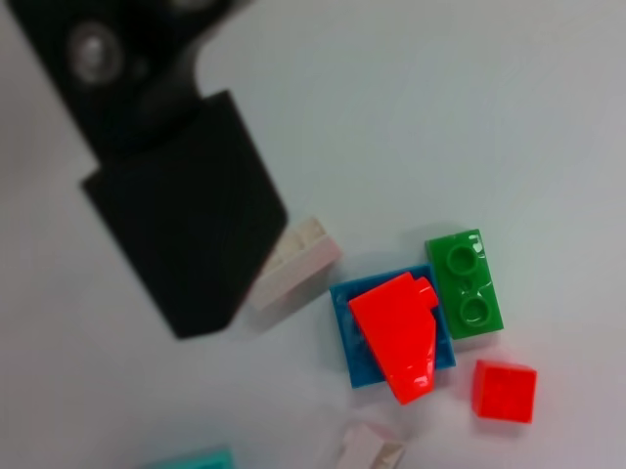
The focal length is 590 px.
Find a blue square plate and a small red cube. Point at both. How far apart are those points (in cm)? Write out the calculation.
Blue square plate: pixel (347, 333), depth ≈ 18.1 cm
Small red cube: pixel (504, 392), depth ≈ 17.7 cm
Gap in the image plane ≈ 4.9 cm
Depth gap = 18.1 - 17.7 = 0.4 cm
Distance = sqrt(gap in the image plane^2 + depth gap^2) = sqrt(4.9^2 + 0.4^2) = 4.9 cm
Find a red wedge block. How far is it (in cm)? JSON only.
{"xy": [400, 335], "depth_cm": 16.4}
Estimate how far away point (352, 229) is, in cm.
19.1
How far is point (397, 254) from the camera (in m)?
0.191
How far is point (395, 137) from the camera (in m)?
0.191
